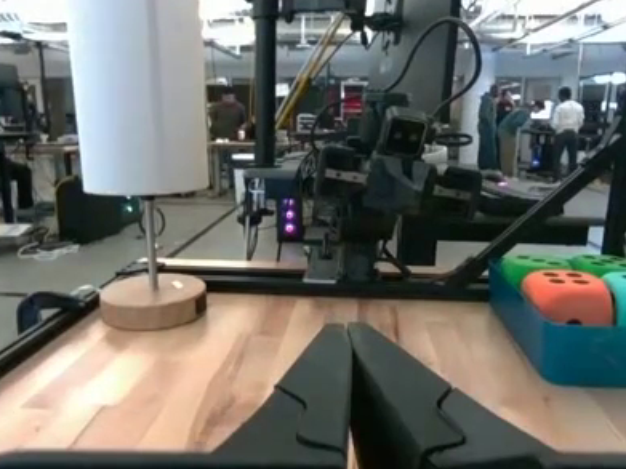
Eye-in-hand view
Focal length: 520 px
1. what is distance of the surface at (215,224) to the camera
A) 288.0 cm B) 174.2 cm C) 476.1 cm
C)
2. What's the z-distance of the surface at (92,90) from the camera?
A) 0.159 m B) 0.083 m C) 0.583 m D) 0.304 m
C)
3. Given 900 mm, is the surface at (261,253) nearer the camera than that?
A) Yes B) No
B)
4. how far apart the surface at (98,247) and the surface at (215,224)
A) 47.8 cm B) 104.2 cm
B)
